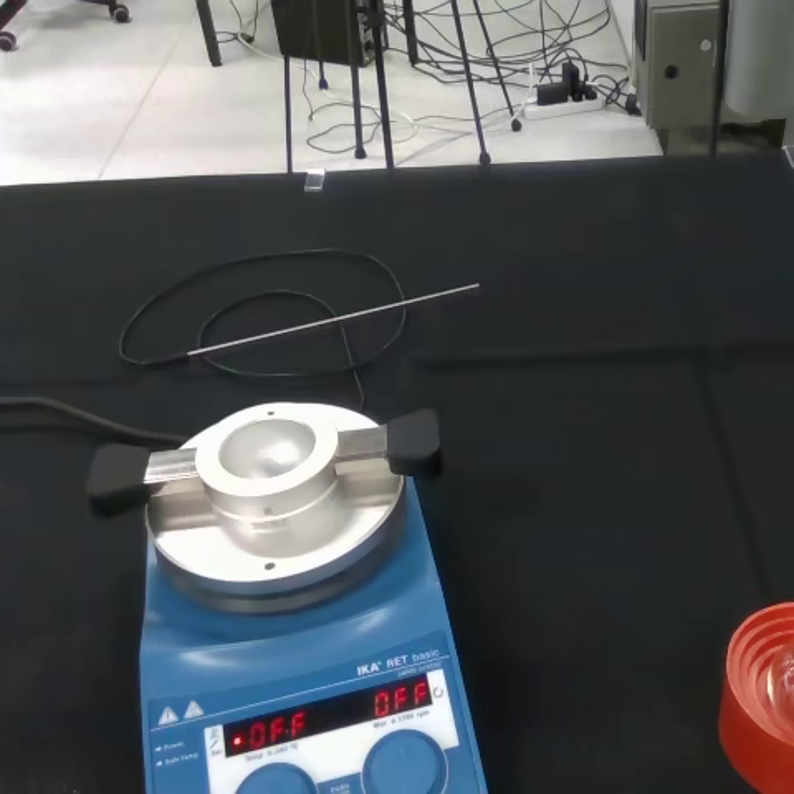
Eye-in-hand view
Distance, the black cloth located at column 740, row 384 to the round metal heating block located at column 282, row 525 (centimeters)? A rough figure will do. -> They're about 38 centimeters apart.
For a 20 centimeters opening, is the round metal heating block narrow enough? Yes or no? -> Yes
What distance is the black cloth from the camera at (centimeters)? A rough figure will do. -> I'd estimate 77 centimeters.
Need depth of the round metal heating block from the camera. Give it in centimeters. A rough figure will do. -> Maybe 54 centimeters.
